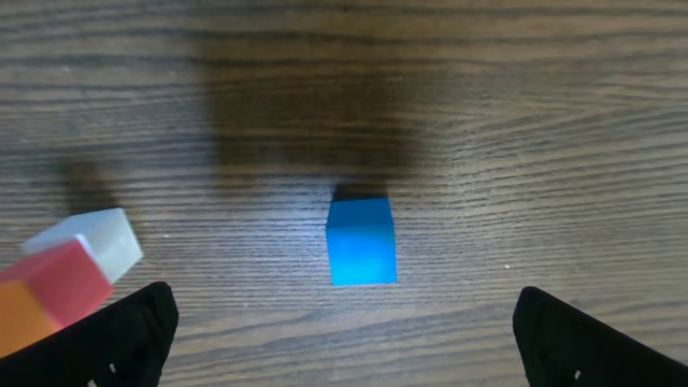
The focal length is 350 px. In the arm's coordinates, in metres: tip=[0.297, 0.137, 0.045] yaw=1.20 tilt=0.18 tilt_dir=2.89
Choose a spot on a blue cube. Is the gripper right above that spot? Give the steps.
Blue cube: pixel (359, 231)
Spot straight below the gripper: (346, 248)
Gap right in the image ≈ 0.004 m
Gap up in the image ≈ 0.007 m
Image right, in the arm's axes = (cos(yaw), sin(yaw)) = (cos(1.20), sin(1.20)) = (0.362, 0.932)
Image up, in the arm's axes = (-sin(yaw), cos(yaw)) = (-0.932, 0.362)
Move = gap right × image right + gap up × image up = 0.004 × (0.362, 0.932) + 0.007 × (-0.932, 0.362) = (-0.005, 0.006) m
New position = tip + move = (0.297, 0.137) + (-0.005, 0.006) = (0.292, 0.143) m
Length of the move = √((-0.005)² + 0.006²) = 0.008 m
Lined up (within 0.02 m)? 0.008 < 0.02, so yes
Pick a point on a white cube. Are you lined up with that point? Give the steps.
White cube: pixel (101, 227)
Spot straight below the gripper: (346, 248)
Gap right in the image ≈ -0.104 m
Gap up in the image ≈ -0.001 m
Image right, in the arm's axes = (cos(yaw), sin(yaw)) = (cos(1.20), sin(1.20)) = (0.362, 0.932)
Image up, in the arm's axes = (-sin(yaw), cos(yaw)) = (-0.932, 0.362)
Move = gap right × image right + gap up × image up = -0.104 × (0.362, 0.932) + (-0.001) × (-0.932, 0.362) = (-0.037, -0.097) m
New position = tip + move = (0.297, 0.137) + (-0.037, -0.097) = (0.260, 0.040) m
Length of the move = √((-0.037)² + (-0.097)²) = 0.104 m
Lined up (within 0.02 m)? 0.104 ≥ 0.02, so no
